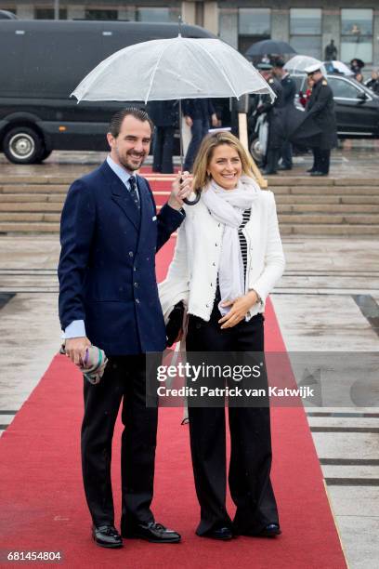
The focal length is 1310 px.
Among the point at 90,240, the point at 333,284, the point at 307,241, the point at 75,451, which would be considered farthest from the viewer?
the point at 307,241

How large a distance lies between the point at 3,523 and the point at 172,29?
52.5 feet

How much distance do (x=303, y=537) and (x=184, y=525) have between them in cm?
56

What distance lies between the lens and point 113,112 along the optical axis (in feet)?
69.3

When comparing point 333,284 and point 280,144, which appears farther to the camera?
point 280,144

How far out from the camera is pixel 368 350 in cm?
1005

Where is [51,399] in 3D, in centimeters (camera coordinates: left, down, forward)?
(89, 74, 845)

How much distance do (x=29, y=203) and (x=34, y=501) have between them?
40.6 ft

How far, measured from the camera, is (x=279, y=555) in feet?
18.3

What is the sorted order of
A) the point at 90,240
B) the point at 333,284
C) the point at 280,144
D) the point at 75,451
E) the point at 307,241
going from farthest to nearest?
the point at 280,144 → the point at 307,241 → the point at 333,284 → the point at 75,451 → the point at 90,240

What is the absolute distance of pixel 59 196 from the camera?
18500 millimetres

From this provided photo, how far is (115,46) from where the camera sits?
2112cm

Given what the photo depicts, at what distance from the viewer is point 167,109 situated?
58.7ft

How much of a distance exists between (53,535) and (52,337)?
478 cm

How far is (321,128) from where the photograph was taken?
2011 centimetres

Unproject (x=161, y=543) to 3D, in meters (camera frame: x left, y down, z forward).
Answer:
(0.12, 1.13, 5.72)

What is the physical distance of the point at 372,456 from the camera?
7184mm

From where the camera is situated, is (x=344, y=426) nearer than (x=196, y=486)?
No

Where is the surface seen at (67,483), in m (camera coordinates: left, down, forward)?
(0.62, 1.01, 6.61)

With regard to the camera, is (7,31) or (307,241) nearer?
(307,241)

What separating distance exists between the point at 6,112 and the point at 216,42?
1366 cm

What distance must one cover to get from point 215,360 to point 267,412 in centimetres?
34

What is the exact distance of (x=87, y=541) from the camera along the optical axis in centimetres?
577
